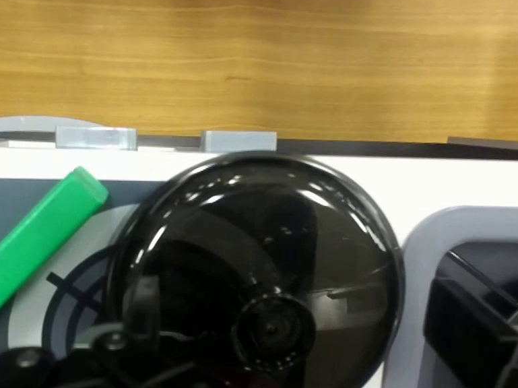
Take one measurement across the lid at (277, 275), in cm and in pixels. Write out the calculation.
Real size ≈ 11.4 cm
Edge pixels: (136, 211), (393, 328)
Size in pixels = √((393 - 136)² + (328 - 211)²) = 282 px
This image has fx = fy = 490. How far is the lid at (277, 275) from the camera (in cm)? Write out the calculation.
Depth = focal length × real size / size in pixels = 490 × 11.4 / 282 = 19.8 cm
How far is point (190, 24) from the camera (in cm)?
66.7
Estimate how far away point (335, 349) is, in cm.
20.2
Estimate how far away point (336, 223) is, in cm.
19.0
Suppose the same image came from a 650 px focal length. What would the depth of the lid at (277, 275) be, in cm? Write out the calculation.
Depth = focal length × real size / size in pixels = 650 × 11.4 / 282 = 26.3 cm
